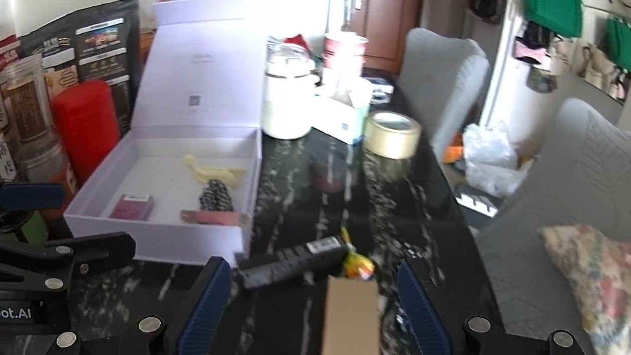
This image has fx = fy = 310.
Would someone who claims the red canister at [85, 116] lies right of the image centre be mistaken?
Yes

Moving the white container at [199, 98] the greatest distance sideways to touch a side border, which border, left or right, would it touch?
Right

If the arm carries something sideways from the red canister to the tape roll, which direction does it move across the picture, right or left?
Right

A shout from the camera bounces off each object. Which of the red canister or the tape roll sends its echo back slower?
The tape roll

